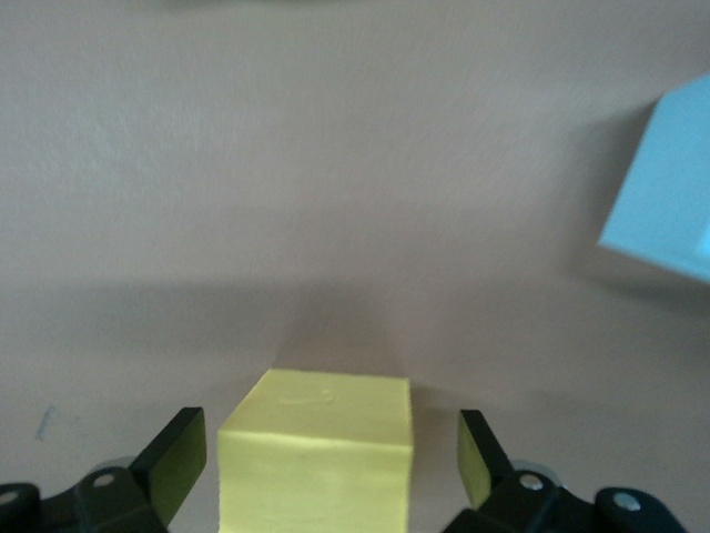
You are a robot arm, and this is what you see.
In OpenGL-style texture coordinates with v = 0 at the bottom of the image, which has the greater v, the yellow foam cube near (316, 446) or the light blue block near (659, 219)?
the light blue block
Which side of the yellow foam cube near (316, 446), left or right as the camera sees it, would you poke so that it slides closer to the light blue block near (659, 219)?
left
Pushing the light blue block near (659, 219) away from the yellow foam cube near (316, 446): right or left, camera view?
right
